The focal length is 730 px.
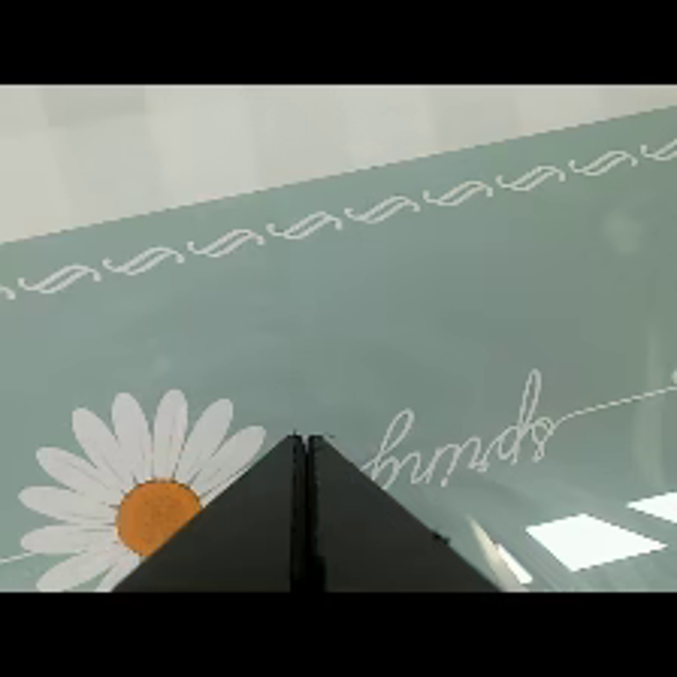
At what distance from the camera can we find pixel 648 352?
34.7cm

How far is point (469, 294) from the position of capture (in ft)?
1.067

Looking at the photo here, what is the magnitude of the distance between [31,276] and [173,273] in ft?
0.183

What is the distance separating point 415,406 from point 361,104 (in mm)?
134

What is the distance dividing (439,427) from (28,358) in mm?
181

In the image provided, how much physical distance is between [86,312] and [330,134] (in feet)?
0.409

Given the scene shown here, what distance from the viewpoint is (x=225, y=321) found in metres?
0.308

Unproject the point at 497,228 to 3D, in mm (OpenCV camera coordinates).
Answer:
(81, -54, 322)

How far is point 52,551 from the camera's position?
0.313 meters

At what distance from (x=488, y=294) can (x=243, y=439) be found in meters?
0.127

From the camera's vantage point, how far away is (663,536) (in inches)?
14.52

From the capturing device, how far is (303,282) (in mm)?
311

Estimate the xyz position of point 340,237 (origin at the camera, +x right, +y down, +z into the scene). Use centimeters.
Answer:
(1.1, -4.8, 31.0)

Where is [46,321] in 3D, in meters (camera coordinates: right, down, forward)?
(-0.109, -0.012, 0.295)

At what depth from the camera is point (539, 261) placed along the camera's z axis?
32.8cm

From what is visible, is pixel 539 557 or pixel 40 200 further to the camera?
pixel 539 557

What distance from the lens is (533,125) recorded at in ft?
1.035

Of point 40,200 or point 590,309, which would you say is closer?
point 40,200

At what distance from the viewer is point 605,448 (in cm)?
35.3

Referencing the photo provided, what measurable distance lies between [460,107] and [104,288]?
0.168m
